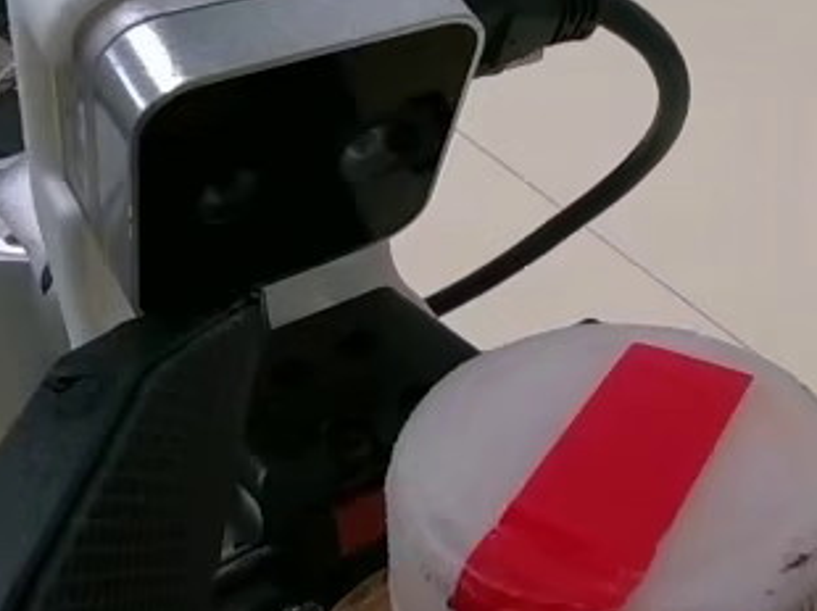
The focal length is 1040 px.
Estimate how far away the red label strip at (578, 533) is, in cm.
8.3
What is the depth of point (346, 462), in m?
0.142
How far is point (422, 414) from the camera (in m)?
0.100
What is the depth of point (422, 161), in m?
0.129
